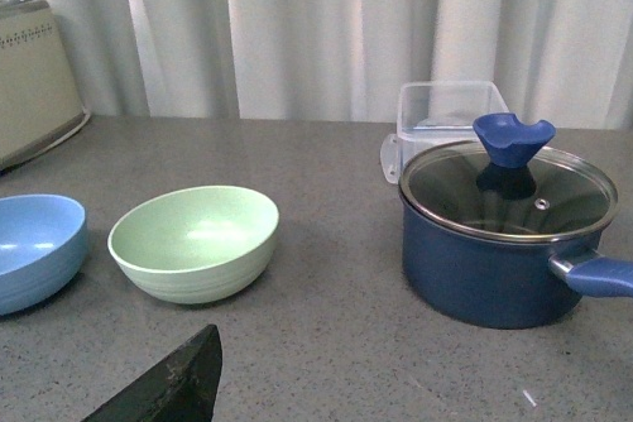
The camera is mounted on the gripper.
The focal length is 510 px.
Suppose two grippers wait at opposite side edges of the image. Which one, right or left, has the shorter reach to the green bowl at (193, 243)? left
If the green bowl at (193, 243) had to be moved to sit on the centre marker, should it go right or left? right
